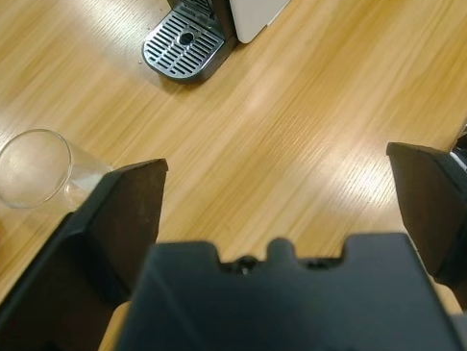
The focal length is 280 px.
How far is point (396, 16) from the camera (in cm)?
36.9
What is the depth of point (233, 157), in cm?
32.8
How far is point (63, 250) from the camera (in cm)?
7.1
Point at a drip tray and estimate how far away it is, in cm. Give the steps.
Pixel: (181, 47)
Opposite edges: (163, 74), (196, 23)
Size in pixels = √((196 − 163)² + (74 − 23)²) = 61 px
True size ≈ 7.6 cm
Depth = focal length × true size ÷ size in pixels = 280 × 7.6 ÷ 61 = 34.9 cm
